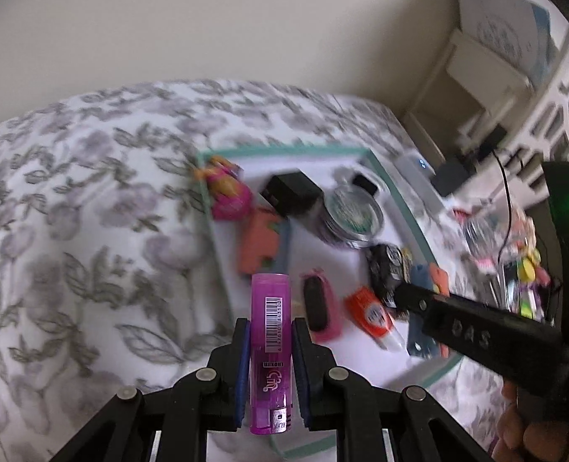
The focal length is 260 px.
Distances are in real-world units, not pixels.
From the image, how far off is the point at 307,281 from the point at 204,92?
1.179 feet

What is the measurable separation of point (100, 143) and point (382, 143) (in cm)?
44.3

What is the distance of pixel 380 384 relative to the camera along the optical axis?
198mm

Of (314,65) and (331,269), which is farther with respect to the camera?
(314,65)

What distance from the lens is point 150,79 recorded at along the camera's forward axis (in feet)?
1.211

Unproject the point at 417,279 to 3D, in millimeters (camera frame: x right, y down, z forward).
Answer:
(101, 34, 175)

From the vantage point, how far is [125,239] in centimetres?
21.4

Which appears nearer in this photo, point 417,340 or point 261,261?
point 417,340

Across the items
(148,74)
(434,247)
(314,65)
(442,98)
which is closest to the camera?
(434,247)

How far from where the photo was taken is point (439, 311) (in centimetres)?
10.0

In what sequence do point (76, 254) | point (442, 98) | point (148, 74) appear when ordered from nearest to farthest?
point (76, 254) → point (148, 74) → point (442, 98)

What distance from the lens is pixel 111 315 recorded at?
175 millimetres

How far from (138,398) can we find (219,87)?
457 millimetres

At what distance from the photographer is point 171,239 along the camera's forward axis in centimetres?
22.7

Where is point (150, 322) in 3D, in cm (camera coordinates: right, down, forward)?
(-11.1, 7.4, 18.2)

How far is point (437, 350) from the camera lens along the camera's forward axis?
14.1 cm

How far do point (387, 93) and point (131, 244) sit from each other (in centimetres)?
60.2

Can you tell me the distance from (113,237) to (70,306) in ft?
0.266

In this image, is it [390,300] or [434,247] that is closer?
[390,300]

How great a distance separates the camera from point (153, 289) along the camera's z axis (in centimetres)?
19.8

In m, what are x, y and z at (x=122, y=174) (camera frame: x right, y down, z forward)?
(-0.186, -0.071, 0.251)

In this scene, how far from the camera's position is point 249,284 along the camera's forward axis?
22.0 centimetres

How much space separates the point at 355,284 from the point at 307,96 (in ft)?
1.193
